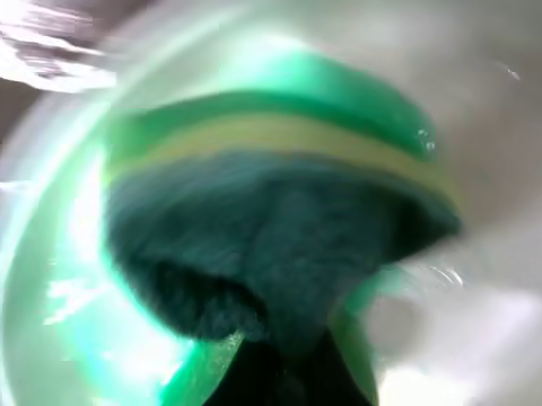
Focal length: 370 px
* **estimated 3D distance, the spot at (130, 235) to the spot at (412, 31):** 8.0 centimetres
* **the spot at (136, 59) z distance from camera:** 7.5 centimetres
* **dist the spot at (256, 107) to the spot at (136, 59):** 2.6 centimetres
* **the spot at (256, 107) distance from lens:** 8.4 centimetres
